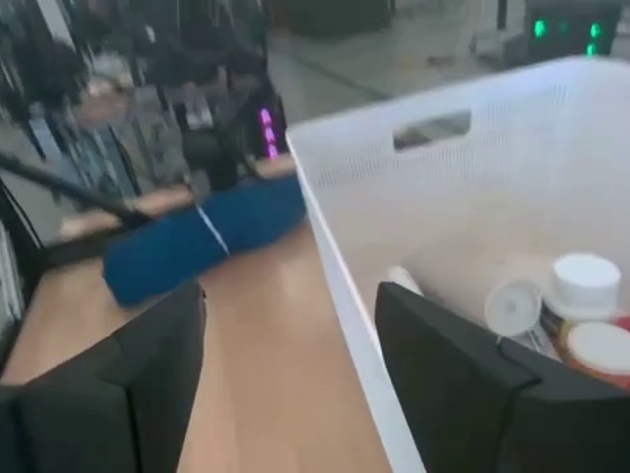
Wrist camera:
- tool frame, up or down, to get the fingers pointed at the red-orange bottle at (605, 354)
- down
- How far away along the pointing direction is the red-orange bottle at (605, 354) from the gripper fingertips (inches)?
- around 7 in
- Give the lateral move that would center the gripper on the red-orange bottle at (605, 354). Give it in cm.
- 25 cm to the right
